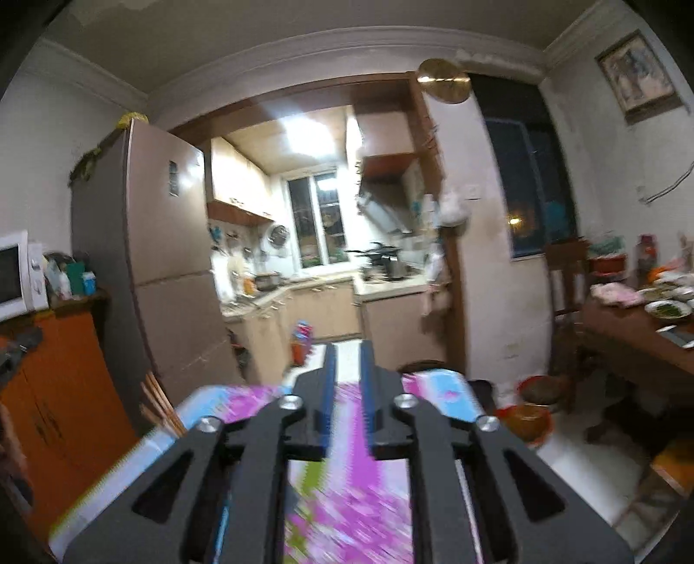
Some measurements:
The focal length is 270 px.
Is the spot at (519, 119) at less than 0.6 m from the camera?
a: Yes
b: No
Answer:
b
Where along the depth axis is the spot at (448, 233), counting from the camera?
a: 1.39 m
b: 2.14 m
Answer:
a
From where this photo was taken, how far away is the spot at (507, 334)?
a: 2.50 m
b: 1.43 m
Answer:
b
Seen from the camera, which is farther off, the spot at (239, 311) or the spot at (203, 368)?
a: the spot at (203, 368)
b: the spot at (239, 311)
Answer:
b
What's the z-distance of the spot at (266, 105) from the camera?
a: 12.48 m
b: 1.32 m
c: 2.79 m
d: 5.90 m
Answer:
b
